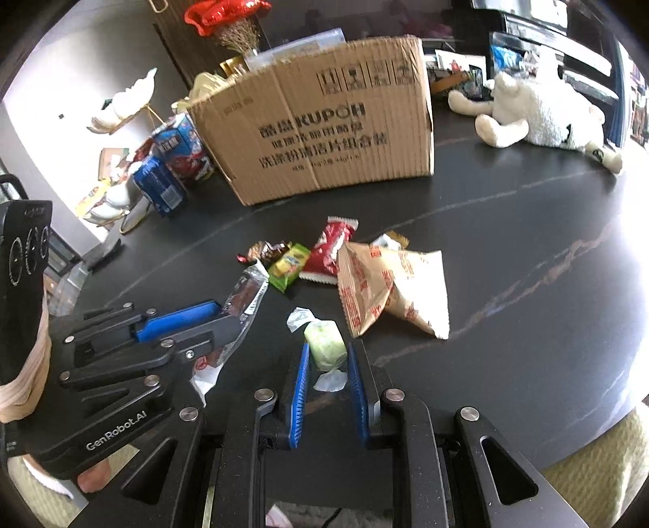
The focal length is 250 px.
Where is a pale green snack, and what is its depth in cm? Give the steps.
Position in the image: (323, 336)
Edges: (316, 320), (335, 367)
Apparent size = sqrt((335 - 316)**2 + (367 - 320)**2) = 51 px
True size ~ 2.6 cm
Depth = focal length * true size / apparent size = 250 * 2.6 / 51 = 12.7 cm
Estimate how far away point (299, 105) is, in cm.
18.8
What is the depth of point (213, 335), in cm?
12.4
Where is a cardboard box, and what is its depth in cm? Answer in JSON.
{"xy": [345, 114], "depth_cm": 19.4}
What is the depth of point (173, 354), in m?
0.10
